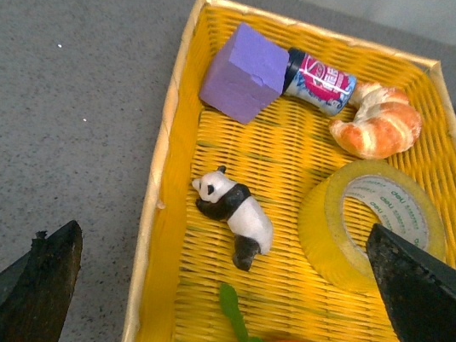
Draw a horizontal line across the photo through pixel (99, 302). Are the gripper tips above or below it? The gripper tips appear above pixel (99, 302) in the photo.
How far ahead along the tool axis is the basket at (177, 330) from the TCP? Around 3.2 inches forward.
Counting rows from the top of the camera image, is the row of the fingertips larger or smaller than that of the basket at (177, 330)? The row number is smaller for the fingertips.
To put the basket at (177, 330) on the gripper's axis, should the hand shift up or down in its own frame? You'd move down.
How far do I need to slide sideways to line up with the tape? 7.2 inches to the right or so.
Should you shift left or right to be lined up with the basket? Left, no doubt.
